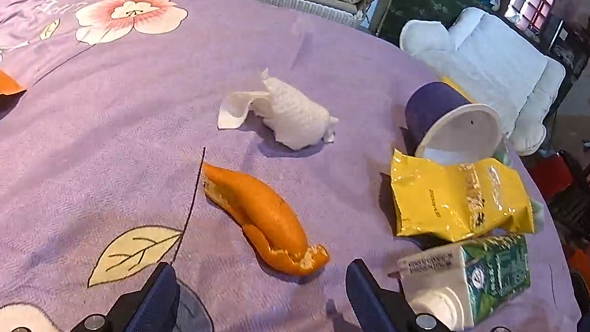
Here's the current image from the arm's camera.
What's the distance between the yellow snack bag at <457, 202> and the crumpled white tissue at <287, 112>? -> approx 5.8 in
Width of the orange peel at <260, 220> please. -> The orange peel at <260, 220>: about 1.1 in.
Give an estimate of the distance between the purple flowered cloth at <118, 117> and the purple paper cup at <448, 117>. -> ~9.6 in
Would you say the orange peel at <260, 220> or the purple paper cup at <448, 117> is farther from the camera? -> The purple paper cup is the farther one.
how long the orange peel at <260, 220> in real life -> around 2.9 in
